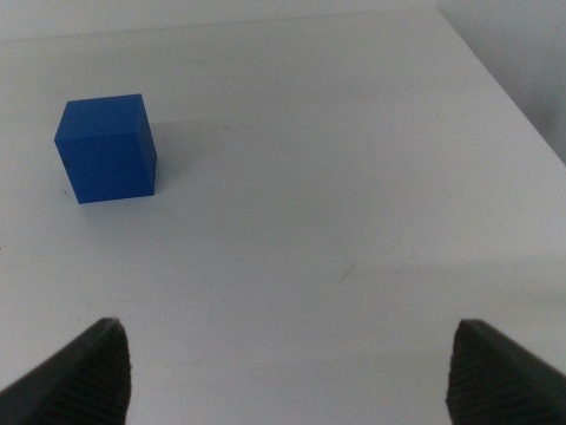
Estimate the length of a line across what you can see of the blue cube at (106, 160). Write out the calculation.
Actual size ≈ 7.0 cm
Endpoints: (99, 98), (111, 199)
Size in the image = √((111 - 99)² + (199 - 98)²) = 102 px
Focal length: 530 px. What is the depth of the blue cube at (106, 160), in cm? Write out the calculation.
Distance = focal length × actual size / size in the image = 530 × 7.0 / 102 = 36.4 cm
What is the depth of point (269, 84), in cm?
48.6
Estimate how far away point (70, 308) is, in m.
0.30
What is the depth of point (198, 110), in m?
0.46
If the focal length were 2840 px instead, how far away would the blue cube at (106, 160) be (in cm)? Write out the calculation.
Distance = focal length × actual size / size in the image = 2840 × 7.0 / 102 = 194.9 cm
